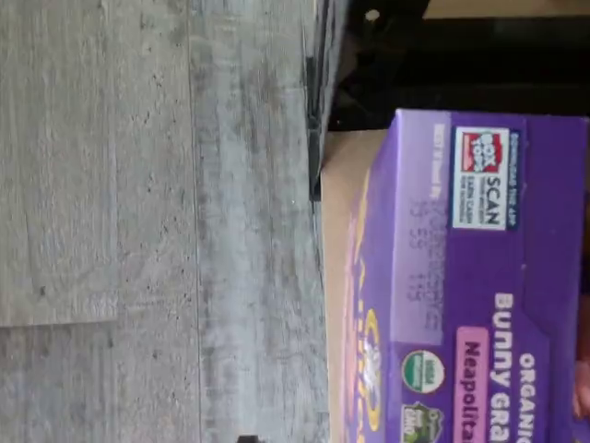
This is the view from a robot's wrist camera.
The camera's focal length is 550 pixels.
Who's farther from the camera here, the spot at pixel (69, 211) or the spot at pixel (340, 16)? The spot at pixel (69, 211)
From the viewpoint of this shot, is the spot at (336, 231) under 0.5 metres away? Yes
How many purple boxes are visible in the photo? There is one purple box visible in the photo.
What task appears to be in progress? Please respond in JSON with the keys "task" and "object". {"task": "handling a packaged product near a shelf-like structure", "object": "box"}
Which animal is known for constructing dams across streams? The beaver is known for constructing dams across streams.
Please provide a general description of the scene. A purple product box with printed text and logos occupies the right side of the image, turned so that its text runs vertically. Behind it are a tan surface and a dark structure, while a grey floor with a wood-plank appearance fills the left side.
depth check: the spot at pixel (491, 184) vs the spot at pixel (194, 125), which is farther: The spot at pixel (194, 125)
